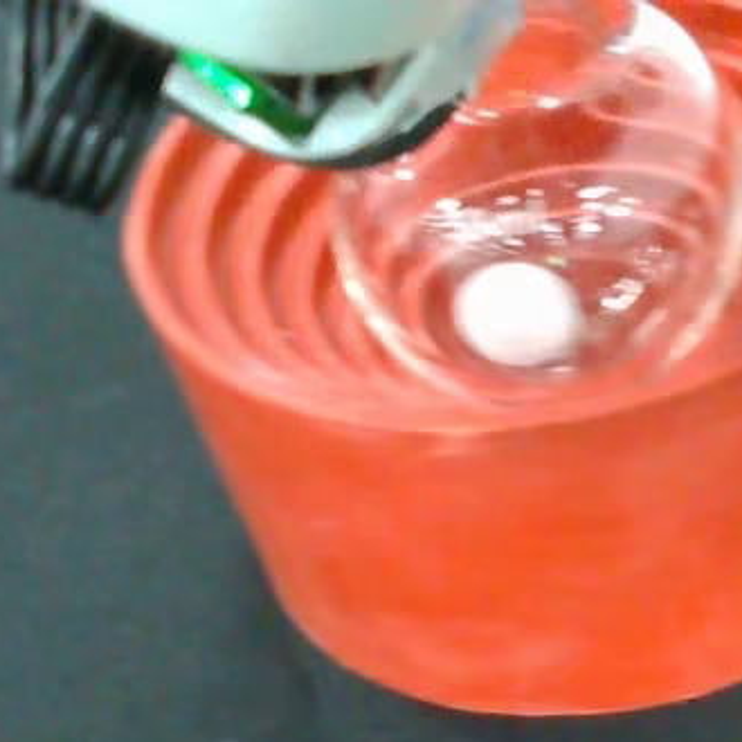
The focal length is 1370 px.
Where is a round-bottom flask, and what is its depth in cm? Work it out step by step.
Pixel: (558, 241)
Edge pixels: (407, 364), (715, 74)
Apparent size = √((715 - 407)² + (364 - 74)²) = 423 px
Real size ≈ 4.7 cm
Depth = focal length × real size / apparent size = 1370 × 4.7 / 423 = 15.2 cm
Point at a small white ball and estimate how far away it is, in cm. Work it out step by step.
Pixel: (518, 313)
Edge pixels: (455, 314), (583, 314)
Apparent size = 583 - 455 = 128 px
Real size ≈ 1.4 cm
Depth = focal length × real size / apparent size = 1370 × 1.4 / 128 = 15.0 cm
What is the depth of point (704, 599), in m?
0.149
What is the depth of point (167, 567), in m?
0.190
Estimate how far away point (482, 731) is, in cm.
16.3
